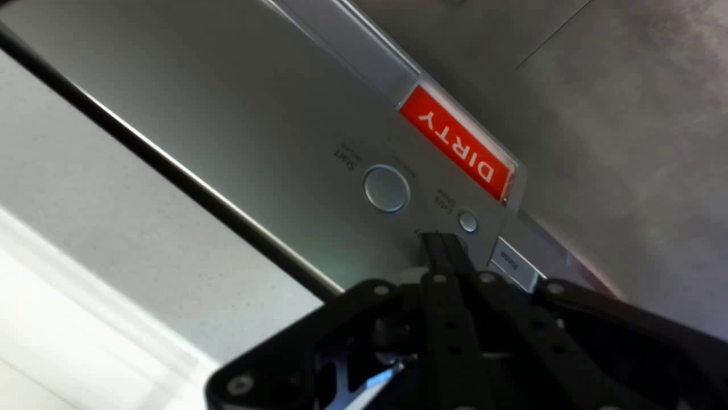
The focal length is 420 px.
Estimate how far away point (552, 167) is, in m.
0.906
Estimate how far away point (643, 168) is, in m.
0.858
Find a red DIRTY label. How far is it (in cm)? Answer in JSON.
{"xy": [428, 115], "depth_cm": 22.9}
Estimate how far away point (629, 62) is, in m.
0.764
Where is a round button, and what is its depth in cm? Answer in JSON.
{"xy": [385, 184], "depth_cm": 18.2}
